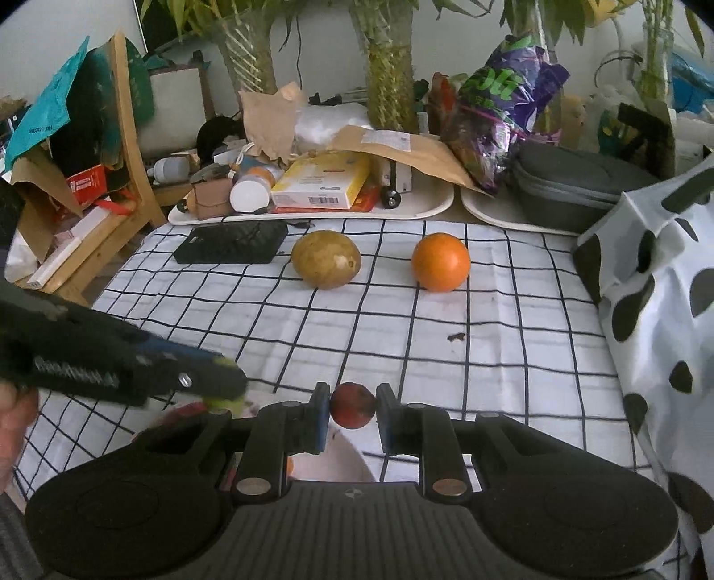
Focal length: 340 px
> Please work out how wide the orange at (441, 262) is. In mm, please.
The orange at (441, 262): about 51 mm.
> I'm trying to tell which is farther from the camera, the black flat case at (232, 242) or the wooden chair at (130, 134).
Looks like the wooden chair.
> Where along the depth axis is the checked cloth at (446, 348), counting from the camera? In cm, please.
The checked cloth at (446, 348) sits about 25 cm away.
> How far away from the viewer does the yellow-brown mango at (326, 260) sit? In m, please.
Approximately 0.28 m.
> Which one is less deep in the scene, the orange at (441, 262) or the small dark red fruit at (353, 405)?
That's the small dark red fruit.
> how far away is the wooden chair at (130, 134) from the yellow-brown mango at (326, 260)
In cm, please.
Roughly 78 cm in a straight line.
